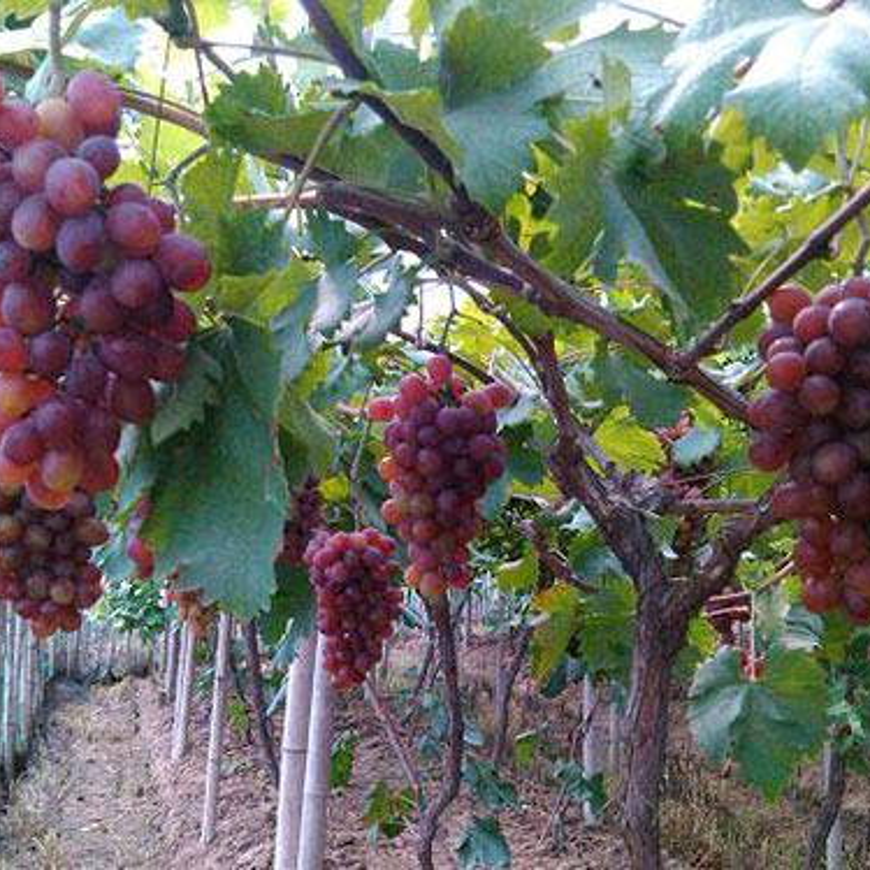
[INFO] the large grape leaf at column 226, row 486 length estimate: 16.9 cm
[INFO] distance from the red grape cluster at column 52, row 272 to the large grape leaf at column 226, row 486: 16.2 cm
